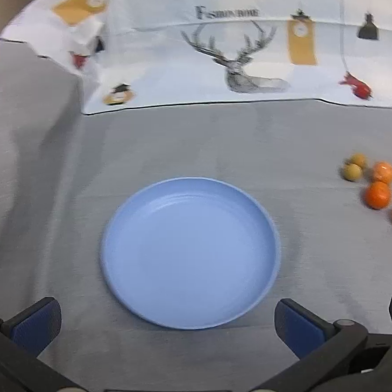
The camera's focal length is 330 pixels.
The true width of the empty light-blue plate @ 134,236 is 19.3 centimeters.
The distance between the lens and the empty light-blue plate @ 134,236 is 37.6 centimeters.
